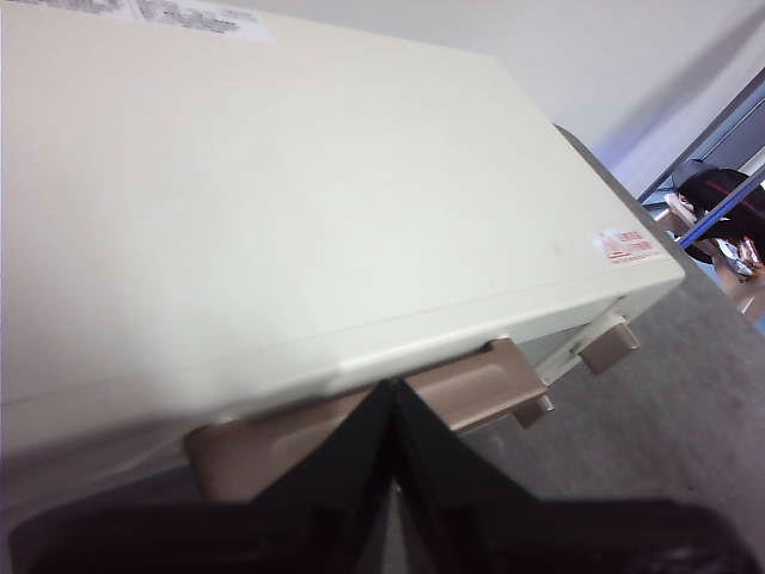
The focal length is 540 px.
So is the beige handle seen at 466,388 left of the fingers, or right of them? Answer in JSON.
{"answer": "right"}
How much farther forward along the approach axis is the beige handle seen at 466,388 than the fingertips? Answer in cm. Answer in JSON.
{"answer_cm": 6.9}
